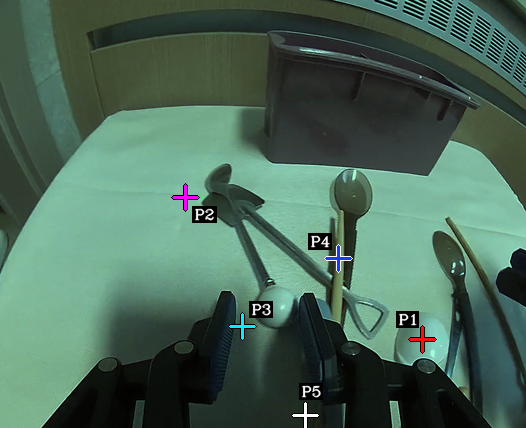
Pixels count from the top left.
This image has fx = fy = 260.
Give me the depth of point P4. Point P4 sits about 15.6 cm away.
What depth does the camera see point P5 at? Maybe 9.7 cm.
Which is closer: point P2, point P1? Point P1.
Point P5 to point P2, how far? About 16.3 cm.
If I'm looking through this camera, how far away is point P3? I'd say 12.8 cm.
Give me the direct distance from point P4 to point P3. The distance is about 7.3 cm.
